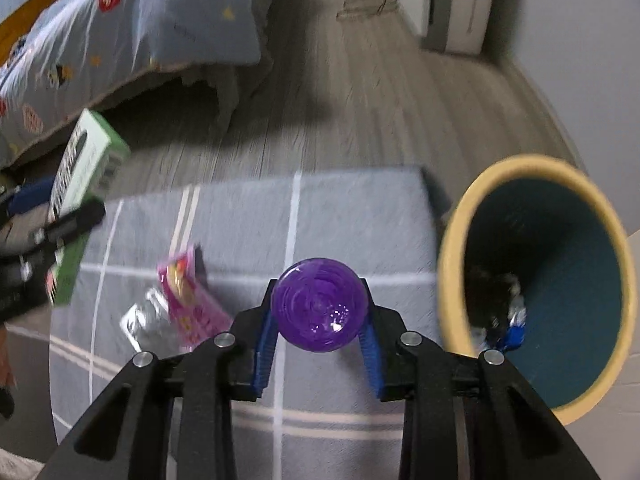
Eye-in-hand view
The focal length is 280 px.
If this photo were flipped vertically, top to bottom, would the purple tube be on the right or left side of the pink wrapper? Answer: Right.
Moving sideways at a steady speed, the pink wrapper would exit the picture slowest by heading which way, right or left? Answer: Right.
